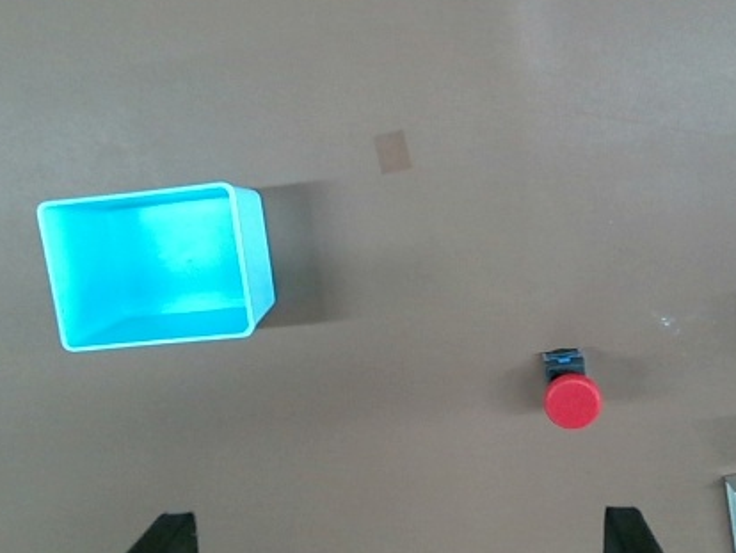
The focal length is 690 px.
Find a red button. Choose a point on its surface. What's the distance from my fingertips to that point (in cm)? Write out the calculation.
Where the fingertips would meet: at (404, 526), depth ~ 16.4 cm
Red button: at (571, 395), depth ~ 46.4 cm
Ahead = object depth - fingertip depth = 46.4 - 16.4 = 30.0 cm
Right of the fingertips ~ 9.3 cm
Down from the fingertips ~ 2.5 cm
Distance = sqrt(ahead**2 + right**2 + down**2) = sqrt(30.0**2 + 9.3**2 + 2.5**2) = 31.5 cm
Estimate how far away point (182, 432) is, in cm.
57.3
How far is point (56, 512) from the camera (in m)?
0.594
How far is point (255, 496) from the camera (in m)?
0.577
